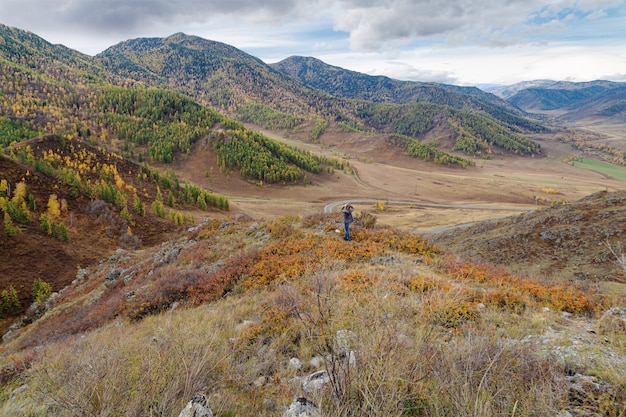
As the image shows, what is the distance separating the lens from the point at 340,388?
125 inches

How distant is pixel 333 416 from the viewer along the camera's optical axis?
291cm

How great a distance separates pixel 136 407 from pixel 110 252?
109ft

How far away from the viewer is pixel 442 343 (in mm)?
4543

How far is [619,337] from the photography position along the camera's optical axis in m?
5.59

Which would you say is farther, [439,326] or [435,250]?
[435,250]

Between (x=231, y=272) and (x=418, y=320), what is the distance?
28.1 ft

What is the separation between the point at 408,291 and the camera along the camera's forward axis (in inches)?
301

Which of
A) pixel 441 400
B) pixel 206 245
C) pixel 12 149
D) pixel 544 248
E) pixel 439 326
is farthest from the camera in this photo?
pixel 12 149

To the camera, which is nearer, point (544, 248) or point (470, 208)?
point (544, 248)

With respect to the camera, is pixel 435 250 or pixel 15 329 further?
pixel 15 329

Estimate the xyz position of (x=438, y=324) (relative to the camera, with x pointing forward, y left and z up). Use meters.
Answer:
(5.80, -2.49, -2.30)

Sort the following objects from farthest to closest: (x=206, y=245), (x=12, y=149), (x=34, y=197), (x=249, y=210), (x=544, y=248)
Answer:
(x=249, y=210) > (x=12, y=149) > (x=34, y=197) > (x=544, y=248) > (x=206, y=245)

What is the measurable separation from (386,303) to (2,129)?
373ft

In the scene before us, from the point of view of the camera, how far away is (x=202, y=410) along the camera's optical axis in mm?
3281

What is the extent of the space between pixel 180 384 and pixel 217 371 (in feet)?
3.48

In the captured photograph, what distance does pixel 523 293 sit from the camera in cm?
845

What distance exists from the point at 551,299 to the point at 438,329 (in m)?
4.83

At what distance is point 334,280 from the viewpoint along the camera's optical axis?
24.9 feet

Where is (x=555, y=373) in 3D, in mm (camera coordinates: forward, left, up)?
(4004, -3317, -2257)

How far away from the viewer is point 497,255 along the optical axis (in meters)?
22.5

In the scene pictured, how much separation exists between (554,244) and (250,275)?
22.3 meters

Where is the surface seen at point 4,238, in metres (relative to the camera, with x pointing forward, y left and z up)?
(25.44, 26.81, -2.61)
